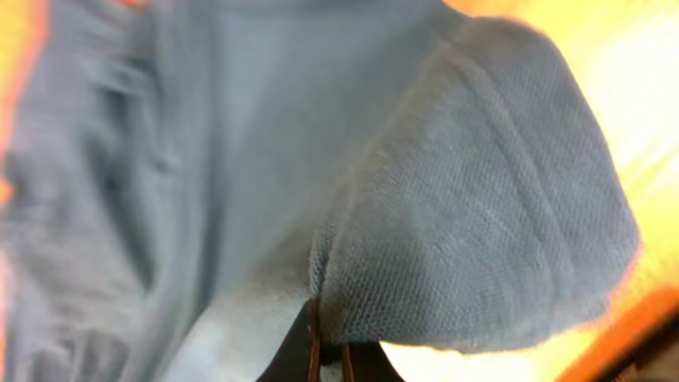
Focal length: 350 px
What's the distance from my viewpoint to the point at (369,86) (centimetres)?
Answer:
27.0 centimetres
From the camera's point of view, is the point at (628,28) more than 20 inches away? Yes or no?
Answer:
no
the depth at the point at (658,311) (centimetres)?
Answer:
27.0 centimetres
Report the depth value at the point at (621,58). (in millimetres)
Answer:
241 millimetres
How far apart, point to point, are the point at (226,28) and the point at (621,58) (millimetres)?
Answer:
299 millimetres
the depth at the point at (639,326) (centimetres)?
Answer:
27.5 centimetres
